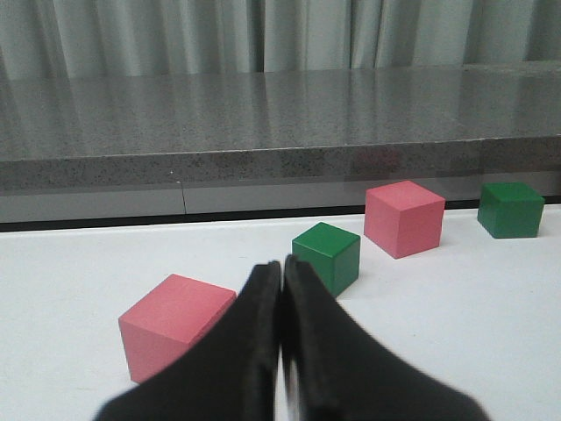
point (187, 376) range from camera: 6.6 cm
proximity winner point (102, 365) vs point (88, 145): Point (102, 365)
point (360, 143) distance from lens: 52.7 cm
